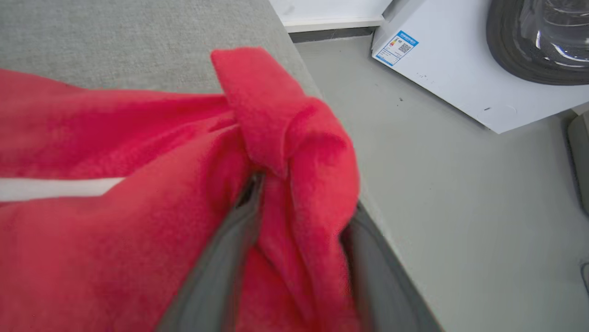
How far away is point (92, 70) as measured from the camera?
120 mm

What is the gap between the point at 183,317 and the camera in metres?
0.053

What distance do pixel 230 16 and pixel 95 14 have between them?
9.0 centimetres

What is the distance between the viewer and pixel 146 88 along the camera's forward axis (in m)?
0.128

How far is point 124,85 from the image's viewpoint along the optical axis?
0.124m

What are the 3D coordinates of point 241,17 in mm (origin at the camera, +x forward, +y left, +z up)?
(185, 43, 121)

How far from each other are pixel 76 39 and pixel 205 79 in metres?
0.073

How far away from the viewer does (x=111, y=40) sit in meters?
0.130

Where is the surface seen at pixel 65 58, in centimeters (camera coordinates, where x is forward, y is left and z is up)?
(11.6, 12.4, 5.7)

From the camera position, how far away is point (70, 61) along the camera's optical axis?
0.117 m

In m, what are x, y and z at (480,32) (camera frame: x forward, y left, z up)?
(0.677, -0.582, 0.409)

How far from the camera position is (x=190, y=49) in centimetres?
15.0

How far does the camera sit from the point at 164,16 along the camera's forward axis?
0.500ft

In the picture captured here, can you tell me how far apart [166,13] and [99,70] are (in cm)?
6.6

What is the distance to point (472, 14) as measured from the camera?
643 millimetres
